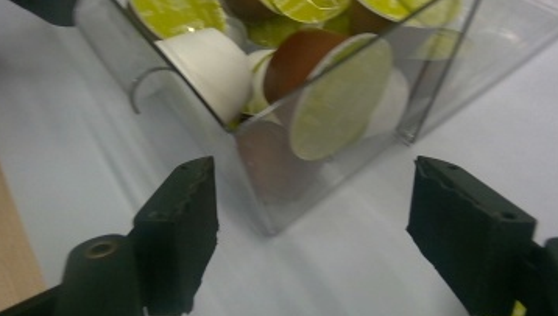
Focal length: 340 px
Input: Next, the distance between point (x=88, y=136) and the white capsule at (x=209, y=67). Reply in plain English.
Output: I get 5.3 inches.
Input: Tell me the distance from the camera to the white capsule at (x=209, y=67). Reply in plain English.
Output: Maybe 5.3 inches.
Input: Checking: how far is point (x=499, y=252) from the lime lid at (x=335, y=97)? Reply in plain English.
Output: Close to 2.7 inches.
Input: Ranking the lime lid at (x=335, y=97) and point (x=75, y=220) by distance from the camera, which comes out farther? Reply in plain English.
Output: That would be point (x=75, y=220).
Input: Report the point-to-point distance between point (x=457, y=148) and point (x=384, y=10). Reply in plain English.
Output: Somewhere around 4.0 inches.
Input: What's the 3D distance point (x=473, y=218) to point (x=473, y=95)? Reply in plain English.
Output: Best guess: 7.2 inches.
